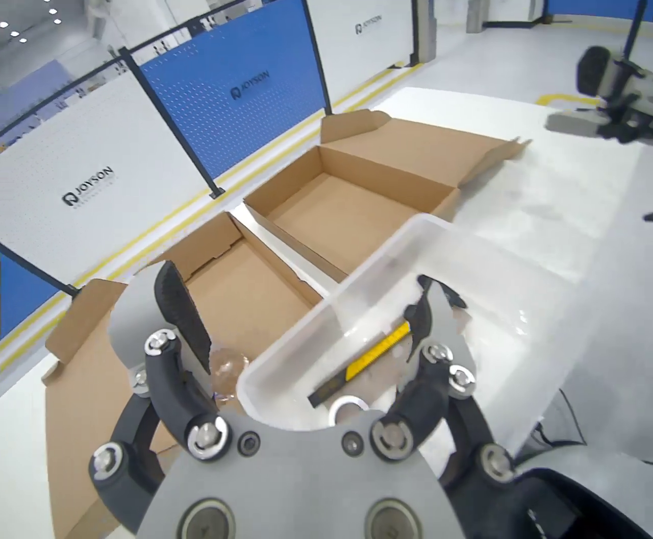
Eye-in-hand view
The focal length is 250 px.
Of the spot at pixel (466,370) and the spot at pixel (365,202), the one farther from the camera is the spot at pixel (365,202).
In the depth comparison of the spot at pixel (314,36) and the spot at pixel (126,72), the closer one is the spot at pixel (126,72).
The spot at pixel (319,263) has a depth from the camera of 15.2 in.
